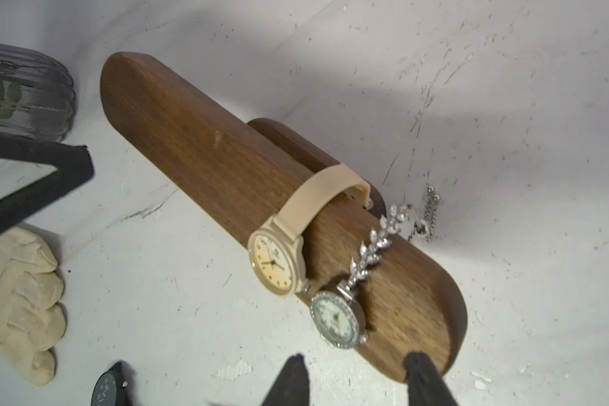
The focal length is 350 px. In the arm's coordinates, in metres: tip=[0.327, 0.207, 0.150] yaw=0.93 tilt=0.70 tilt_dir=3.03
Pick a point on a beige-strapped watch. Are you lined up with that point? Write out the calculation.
Beige-strapped watch: pixel (276, 263)
Going straight down, the gripper lands at: (405, 323)
Error right in the image ≈ -0.059 m
Error up in the image ≈ 0.020 m
Image right, in the arm's axes = (cos(yaw), sin(yaw)) = (cos(0.93), sin(0.93)) = (0.598, 0.802)
Image up, in the arm's axes = (-sin(yaw), cos(yaw)) = (-0.802, 0.598)
Move = error right × image right + error up × image up = -0.059 × (0.598, 0.802) + 0.020 × (-0.802, 0.598) = (-0.051, -0.035) m
Target = tip + move = (0.327, 0.207) + (-0.051, -0.035) = (0.276, 0.172) m
Length of the move = √((-0.051)² + (-0.035)²) = 0.062 m
Lined up (within 0.02 m)? 0.062 ≥ 0.02, so no
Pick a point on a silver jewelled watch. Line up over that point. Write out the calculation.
Silver jewelled watch: pixel (336, 320)
Going straight down, the gripper lands at: (405, 323)
Error right in the image ≈ -0.030 m
Error up in the image ≈ -0.001 m
Image right, in the arm's axes = (cos(yaw), sin(yaw)) = (cos(0.93), sin(0.93)) = (0.598, 0.802)
Image up, in the arm's axes = (-sin(yaw), cos(yaw)) = (-0.802, 0.598)
Move = error right × image right + error up × image up = -0.030 × (0.598, 0.802) + (-0.001) × (-0.802, 0.598) = (-0.017, -0.025) m
Target = tip + move = (0.327, 0.207) + (-0.017, -0.025) = (0.310, 0.182) m
Length of the move = √((-0.017)² + (-0.025)²) = 0.030 m
Lined up before the move (within 0.02 m)? 0.030 ≥ 0.02, so no
